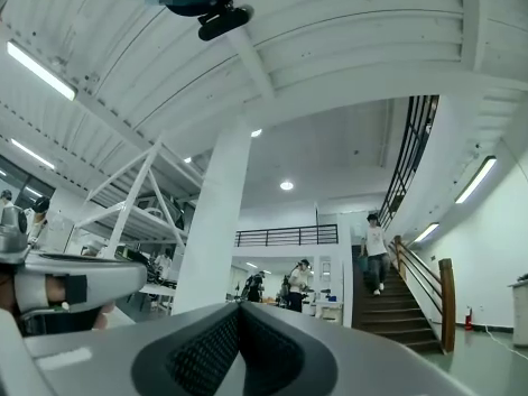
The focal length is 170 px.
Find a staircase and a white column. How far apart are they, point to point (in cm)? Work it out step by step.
Staircase: at (392, 303), depth ≈ 210.1 cm
White column: at (215, 226), depth ≈ 108.5 cm
Gap across the image ≈ 298.8 cm
Depth gap = 210.1 - 108.5 = 101.6 cm
Distance = sqrt(gap across the image^2 + depth gap^2) = sqrt(298.8^2 + 101.6^2) = 315.6 cm
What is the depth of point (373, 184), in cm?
518.1
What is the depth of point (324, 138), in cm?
467.6
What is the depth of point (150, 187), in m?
1.427
